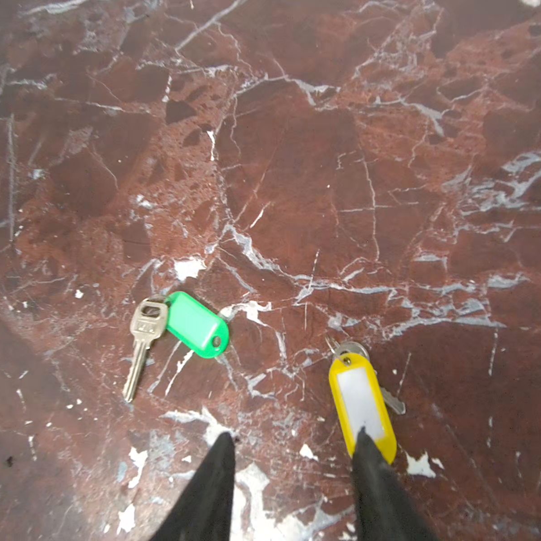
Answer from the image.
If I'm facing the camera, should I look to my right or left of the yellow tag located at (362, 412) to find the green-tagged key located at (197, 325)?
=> Right
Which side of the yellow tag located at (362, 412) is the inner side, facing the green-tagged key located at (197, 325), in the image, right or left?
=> Left
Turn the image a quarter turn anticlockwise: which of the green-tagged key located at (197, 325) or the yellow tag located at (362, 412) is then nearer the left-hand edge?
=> The green-tagged key
